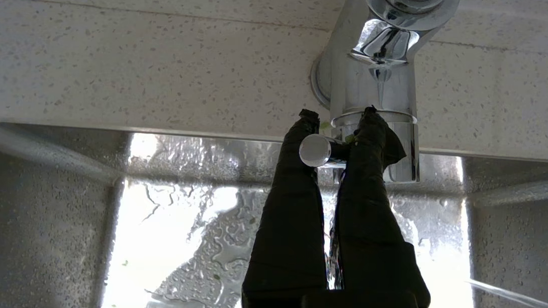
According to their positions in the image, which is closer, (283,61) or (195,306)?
(283,61)

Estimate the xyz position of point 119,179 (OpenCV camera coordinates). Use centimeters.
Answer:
(-18.7, 3.1, 40.9)

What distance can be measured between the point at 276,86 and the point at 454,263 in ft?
1.092

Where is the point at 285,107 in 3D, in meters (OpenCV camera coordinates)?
(0.009, -0.032, 0.224)

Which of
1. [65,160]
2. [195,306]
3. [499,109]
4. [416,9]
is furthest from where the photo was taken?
[195,306]

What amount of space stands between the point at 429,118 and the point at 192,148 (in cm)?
18.0

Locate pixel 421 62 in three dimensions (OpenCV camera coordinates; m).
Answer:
(0.110, -0.068, 0.234)

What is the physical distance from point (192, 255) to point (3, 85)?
0.876ft

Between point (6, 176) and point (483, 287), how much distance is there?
1.633 feet

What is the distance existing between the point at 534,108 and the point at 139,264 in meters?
0.433

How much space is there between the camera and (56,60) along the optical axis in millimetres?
230

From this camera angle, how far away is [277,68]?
0.748 feet

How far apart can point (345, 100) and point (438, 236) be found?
0.317 meters

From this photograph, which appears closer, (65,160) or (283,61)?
(283,61)

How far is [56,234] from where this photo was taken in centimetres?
31.8

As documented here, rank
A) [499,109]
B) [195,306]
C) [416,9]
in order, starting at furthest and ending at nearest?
[195,306] > [499,109] > [416,9]

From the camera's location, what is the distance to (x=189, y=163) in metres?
0.330

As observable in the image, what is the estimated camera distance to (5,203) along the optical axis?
256 mm

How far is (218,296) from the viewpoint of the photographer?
16.04 inches

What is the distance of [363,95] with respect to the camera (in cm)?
16.0

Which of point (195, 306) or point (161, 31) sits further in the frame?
point (195, 306)

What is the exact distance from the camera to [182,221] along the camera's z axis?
1.369ft

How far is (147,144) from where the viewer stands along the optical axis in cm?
26.2
